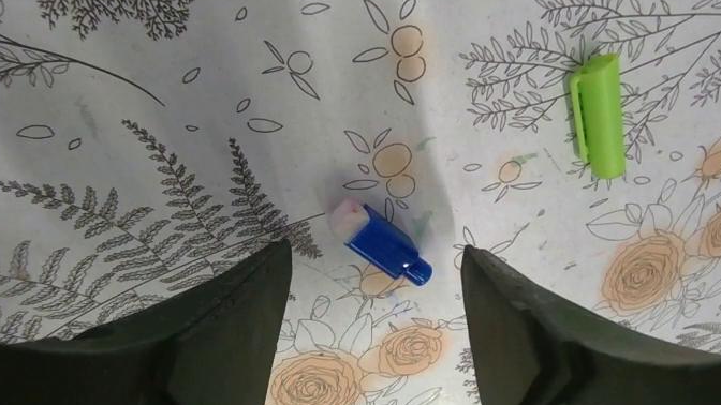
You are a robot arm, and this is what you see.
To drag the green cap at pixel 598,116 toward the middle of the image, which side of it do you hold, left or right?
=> left
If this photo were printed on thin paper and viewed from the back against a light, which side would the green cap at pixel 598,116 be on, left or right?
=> left
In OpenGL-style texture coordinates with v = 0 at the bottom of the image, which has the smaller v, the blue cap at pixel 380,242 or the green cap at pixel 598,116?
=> the blue cap
